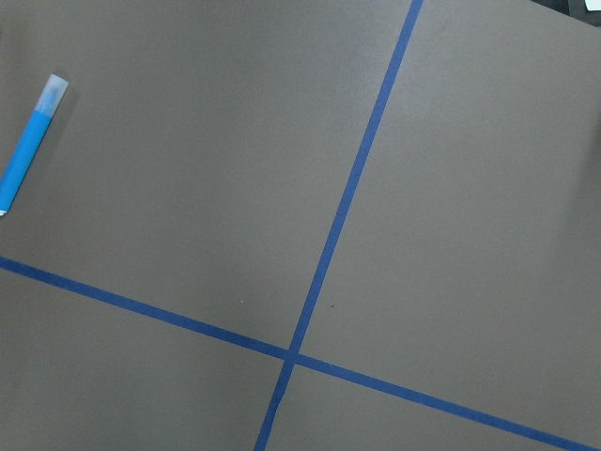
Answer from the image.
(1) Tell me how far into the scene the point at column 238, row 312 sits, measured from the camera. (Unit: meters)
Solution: Close to 0.404 meters.
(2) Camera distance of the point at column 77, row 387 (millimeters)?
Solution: The depth is 392 millimeters.
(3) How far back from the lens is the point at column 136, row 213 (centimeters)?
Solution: Somewhere near 39.7 centimeters.
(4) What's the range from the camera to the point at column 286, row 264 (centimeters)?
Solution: Around 40.8 centimeters.
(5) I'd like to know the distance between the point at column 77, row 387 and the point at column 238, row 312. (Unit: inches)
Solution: approx 6.3 inches
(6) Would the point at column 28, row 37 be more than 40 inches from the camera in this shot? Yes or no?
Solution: no
